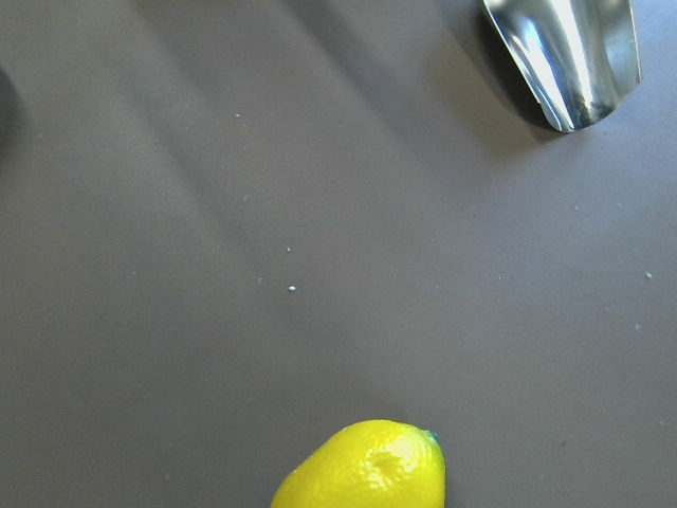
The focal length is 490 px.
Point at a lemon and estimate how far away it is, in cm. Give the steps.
Location: (365, 468)
Edge pixels: (300, 463), (444, 463)
Size in pixels = 444 - 300 = 144 px
True size ≈ 6.6 cm
Distance from the camera = focal length · true size / size in pixels = 490 · 6.6 / 144 = 22.5 cm
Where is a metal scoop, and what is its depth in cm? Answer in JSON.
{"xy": [566, 58], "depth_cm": 30.5}
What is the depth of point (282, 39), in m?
0.334
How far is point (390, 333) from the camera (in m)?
0.279
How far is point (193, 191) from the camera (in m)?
0.303
